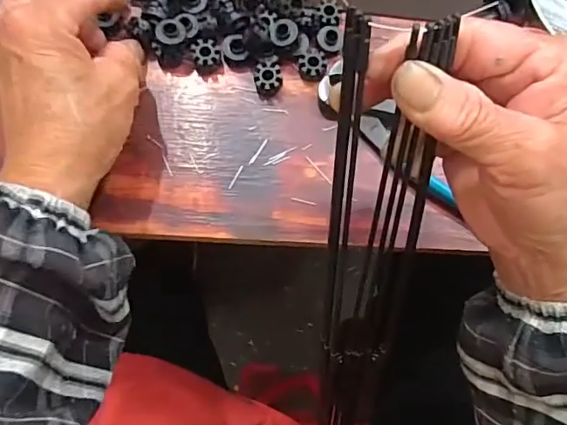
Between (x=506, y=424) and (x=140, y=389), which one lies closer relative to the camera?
(x=506, y=424)

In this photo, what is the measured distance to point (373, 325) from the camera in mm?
562

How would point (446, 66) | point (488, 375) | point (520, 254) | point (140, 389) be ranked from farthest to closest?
point (140, 389) → point (488, 375) → point (520, 254) → point (446, 66)

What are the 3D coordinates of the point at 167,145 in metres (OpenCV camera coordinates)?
(-0.073, -0.043, 0.344)

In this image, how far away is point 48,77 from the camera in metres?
0.27

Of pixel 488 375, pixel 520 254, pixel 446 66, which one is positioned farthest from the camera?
pixel 488 375

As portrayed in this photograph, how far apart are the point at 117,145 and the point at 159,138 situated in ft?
0.19

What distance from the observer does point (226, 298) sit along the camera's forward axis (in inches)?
41.97

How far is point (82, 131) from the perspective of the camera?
0.896 feet

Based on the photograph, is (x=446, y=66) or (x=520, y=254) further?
(x=520, y=254)

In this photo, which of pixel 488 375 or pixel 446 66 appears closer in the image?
pixel 446 66

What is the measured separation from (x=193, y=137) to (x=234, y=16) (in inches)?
3.27

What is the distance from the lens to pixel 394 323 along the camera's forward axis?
554mm

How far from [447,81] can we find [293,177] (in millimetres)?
159

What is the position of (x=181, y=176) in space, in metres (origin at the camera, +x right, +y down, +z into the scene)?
(-0.063, -0.022, 0.339)

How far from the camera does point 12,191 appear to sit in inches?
10.43

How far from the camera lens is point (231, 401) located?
505 millimetres

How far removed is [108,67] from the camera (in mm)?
294

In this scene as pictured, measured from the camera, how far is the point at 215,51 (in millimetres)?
350

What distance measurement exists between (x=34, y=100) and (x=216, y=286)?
0.82m

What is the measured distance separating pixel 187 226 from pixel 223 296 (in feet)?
2.48

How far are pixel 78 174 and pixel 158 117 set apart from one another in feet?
0.29

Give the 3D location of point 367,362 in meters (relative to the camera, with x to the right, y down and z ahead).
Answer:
(0.098, 0.172, 0.562)
